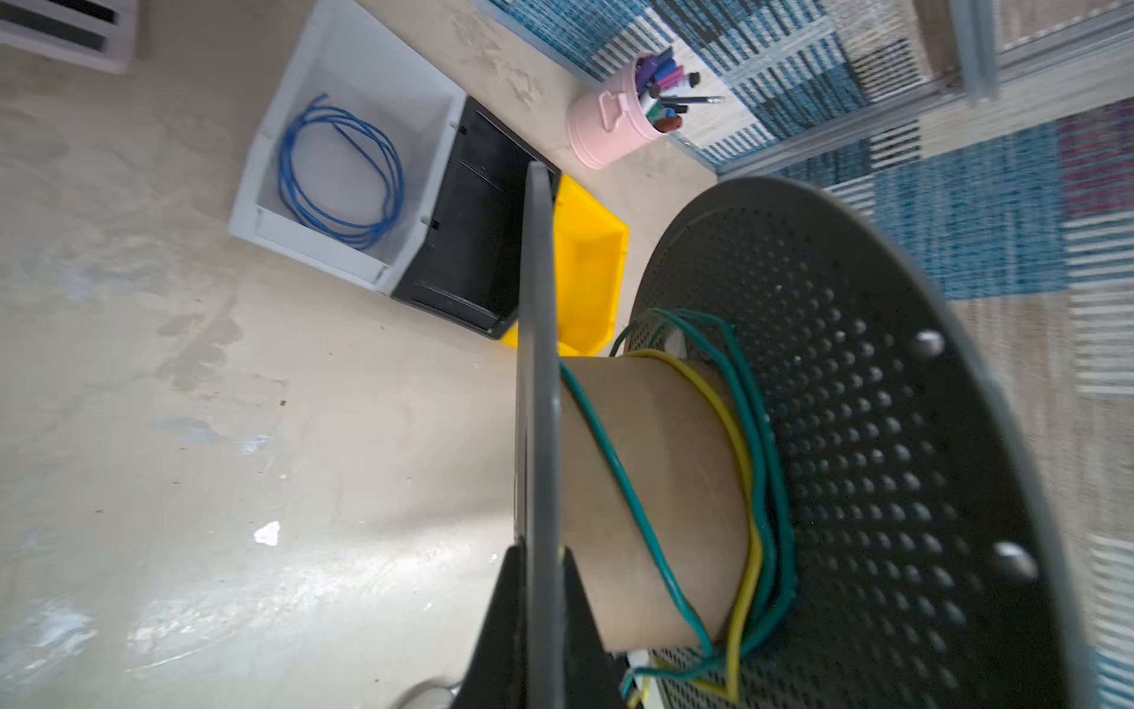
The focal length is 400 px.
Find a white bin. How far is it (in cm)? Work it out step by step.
Location: (352, 62)
Edge pixels: (309, 263), (398, 39)
Size in the image = √((398 − 309)² + (263 − 39)²) = 241 px
Real size ≈ 18.4 cm
Distance from the camera = focal length × real size ÷ size in the image = 400 × 18.4 ÷ 241 = 30.5 cm
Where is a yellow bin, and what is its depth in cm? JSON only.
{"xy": [592, 234], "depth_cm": 52.0}
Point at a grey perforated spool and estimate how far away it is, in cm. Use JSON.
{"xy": [935, 616], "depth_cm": 6.1}
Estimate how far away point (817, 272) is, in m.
0.090
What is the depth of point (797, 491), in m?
0.090
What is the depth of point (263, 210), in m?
0.288
